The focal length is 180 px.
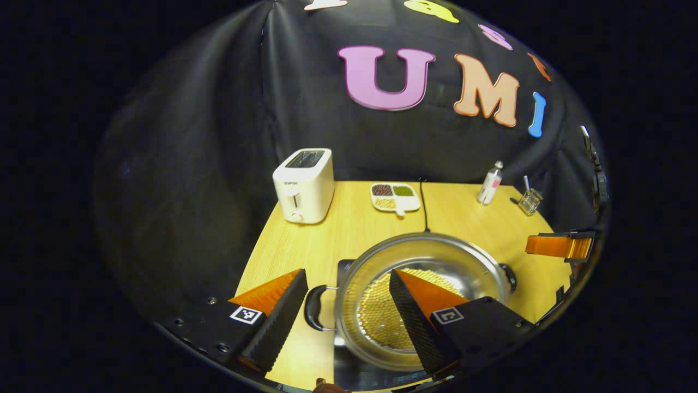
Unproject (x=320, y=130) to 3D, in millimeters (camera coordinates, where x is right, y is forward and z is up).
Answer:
(-112, 611, 302)

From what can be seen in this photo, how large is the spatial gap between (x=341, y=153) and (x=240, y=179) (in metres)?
0.392

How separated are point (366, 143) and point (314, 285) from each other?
556 mm

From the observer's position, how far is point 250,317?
5.6 cm

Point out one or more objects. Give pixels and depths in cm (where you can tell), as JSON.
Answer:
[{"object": "divided dish", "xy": [395, 198], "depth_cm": 54.9}, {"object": "pot", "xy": [431, 256]}, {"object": "white toaster", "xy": [304, 186], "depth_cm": 39.7}]

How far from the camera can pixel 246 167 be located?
19.67 inches

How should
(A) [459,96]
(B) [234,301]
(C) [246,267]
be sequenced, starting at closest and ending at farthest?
(B) [234,301], (C) [246,267], (A) [459,96]

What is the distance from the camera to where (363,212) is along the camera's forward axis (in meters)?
0.513

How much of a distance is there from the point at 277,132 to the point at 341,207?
1.375 feet

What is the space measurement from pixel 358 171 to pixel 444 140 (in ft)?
1.240

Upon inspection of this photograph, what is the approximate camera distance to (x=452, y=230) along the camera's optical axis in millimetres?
439

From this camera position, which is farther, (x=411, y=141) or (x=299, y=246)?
(x=411, y=141)

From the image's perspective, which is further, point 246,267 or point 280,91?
point 280,91

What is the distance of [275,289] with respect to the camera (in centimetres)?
9.9

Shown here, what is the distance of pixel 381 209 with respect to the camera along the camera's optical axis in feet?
1.658

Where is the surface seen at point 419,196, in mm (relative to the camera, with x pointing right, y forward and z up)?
(244, 579, 15)

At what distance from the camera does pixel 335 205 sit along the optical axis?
542 millimetres

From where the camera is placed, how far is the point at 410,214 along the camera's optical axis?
1.649ft
